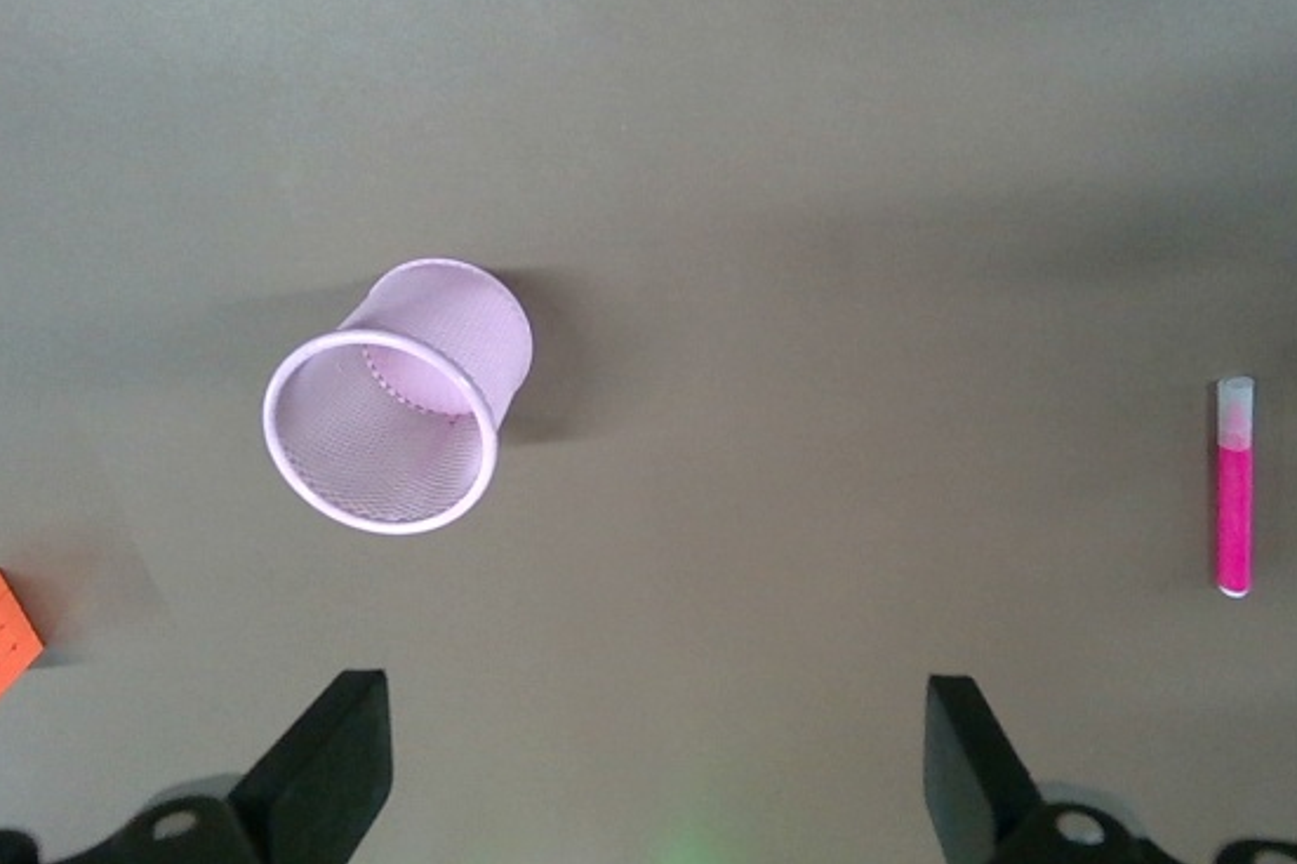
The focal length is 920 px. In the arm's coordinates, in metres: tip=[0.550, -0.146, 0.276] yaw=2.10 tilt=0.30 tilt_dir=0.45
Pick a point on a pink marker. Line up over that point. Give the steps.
Pink marker: at (1232, 490)
Going straight down, the gripper lands at: (707, 290)
Offset right in the image ≈ 0.269 m
Offset up in the image ≈ -0.111 m
Image right, in the arm's axes = (cos(yaw), sin(yaw)) = (cos(2.10), sin(2.10)) = (-0.505, 0.863)
Image up, in the arm's axes = (-sin(yaw), cos(yaw)) = (-0.863, -0.505)
Move = offset right × image right + offset up × image up = 0.269 × (-0.505, 0.863) + (-0.111) × (-0.863, -0.505) = (-0.040, 0.288) m
Target = tip + move = (0.550, -0.146) + (-0.040, 0.288) = (0.510, 0.142) m
Length of the move = √((-0.040)² + 0.288²) = 0.291 m
Lined up before moving (within 0.02 m)? 0.291 ≥ 0.02, so no
